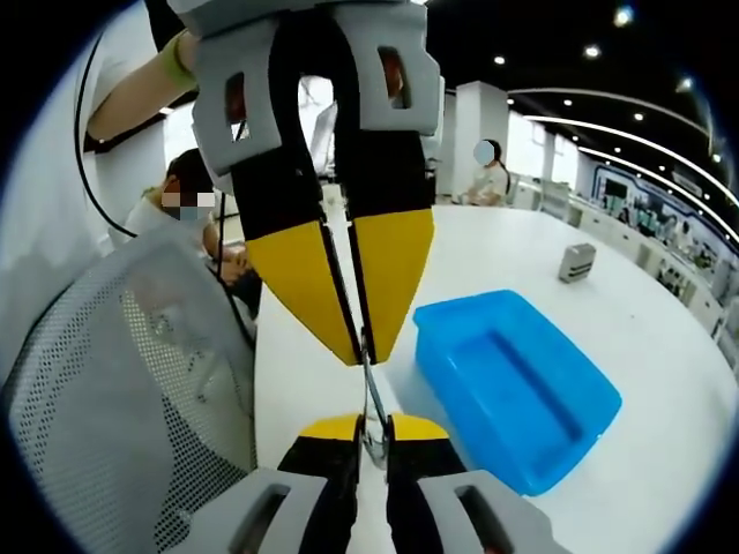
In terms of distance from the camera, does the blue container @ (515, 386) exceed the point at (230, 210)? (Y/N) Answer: N
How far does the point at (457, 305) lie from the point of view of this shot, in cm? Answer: 20.7 centimeters
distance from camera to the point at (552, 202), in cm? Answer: 211.6 centimeters
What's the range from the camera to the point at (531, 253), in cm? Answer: 45.3 centimeters
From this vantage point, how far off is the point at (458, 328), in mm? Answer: 220 millimeters
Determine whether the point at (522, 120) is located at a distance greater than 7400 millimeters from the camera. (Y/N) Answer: N
